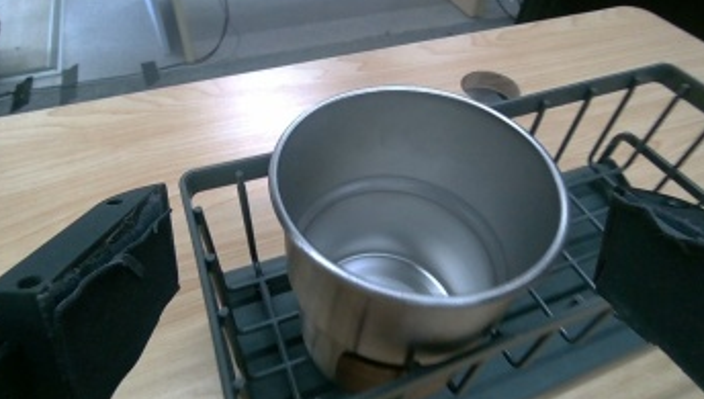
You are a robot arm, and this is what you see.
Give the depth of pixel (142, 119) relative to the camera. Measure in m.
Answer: 0.330 m
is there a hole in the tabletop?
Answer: yes, there's a round one
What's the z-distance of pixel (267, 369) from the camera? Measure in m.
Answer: 0.183 m
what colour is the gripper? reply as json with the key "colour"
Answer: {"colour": "black"}
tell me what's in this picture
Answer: a shiny metal cup sits in a dark wire rack on a wooden table, with two black gripper jaws on either side.
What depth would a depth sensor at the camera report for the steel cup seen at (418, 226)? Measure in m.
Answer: 0.175 m
